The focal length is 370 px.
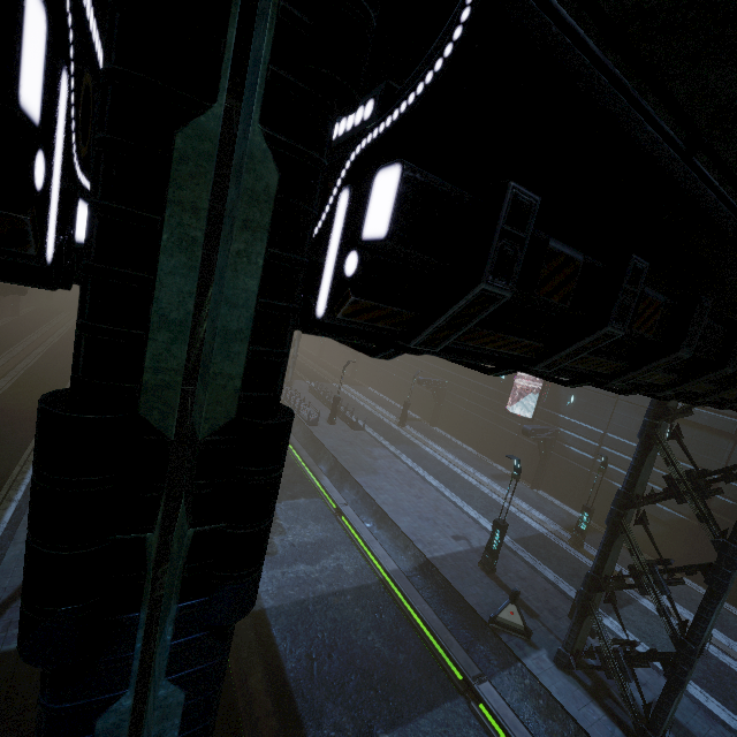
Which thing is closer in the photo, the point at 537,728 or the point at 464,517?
the point at 537,728

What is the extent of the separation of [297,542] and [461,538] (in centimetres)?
830

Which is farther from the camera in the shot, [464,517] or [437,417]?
[437,417]

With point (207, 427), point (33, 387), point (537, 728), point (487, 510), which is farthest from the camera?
point (33, 387)

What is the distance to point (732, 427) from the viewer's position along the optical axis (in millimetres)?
19391

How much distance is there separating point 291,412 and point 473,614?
52.3 ft

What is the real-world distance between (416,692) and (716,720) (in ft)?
32.7

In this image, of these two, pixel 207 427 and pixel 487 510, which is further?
pixel 487 510

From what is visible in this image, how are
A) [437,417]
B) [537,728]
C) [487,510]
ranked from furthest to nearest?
[437,417], [487,510], [537,728]

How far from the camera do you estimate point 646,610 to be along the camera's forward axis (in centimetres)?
1677

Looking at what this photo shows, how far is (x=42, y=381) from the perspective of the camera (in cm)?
2605

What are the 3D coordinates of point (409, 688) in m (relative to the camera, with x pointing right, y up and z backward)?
(1.32, -10.30, -11.88)

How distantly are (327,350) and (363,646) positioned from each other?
51.0 m

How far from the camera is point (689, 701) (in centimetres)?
1253

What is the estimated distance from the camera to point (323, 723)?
10320 millimetres

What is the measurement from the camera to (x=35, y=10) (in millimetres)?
1081

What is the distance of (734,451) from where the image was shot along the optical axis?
1941cm

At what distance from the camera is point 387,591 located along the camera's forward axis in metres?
15.7

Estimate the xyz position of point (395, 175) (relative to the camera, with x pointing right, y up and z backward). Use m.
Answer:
(0.13, 0.90, -1.72)

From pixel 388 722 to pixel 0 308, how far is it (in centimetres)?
5190

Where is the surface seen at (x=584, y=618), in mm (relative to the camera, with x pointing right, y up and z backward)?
(7219, -8374, -12320)

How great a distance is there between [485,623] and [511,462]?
715 inches

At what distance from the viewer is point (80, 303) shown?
1585 mm
